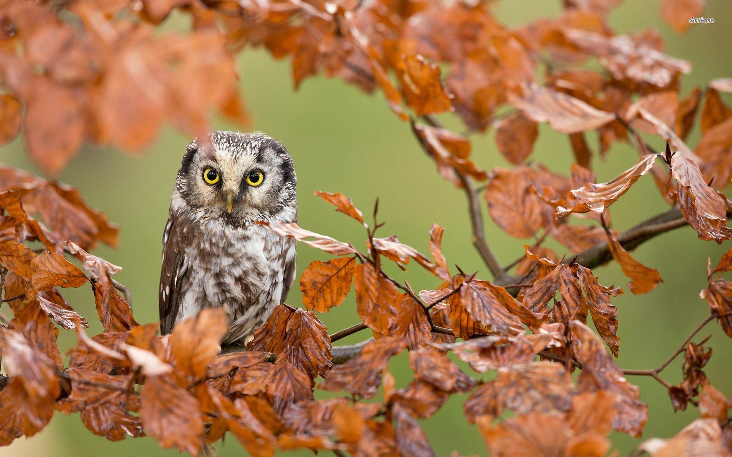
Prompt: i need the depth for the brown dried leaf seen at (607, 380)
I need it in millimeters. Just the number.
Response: 663

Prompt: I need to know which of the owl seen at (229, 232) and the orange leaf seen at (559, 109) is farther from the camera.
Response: owl

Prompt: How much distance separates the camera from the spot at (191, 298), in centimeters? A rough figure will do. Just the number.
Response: 102

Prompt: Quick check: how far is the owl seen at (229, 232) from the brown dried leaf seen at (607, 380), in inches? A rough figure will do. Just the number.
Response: 19

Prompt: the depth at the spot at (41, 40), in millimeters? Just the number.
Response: 565

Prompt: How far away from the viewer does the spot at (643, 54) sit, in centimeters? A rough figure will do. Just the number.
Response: 99

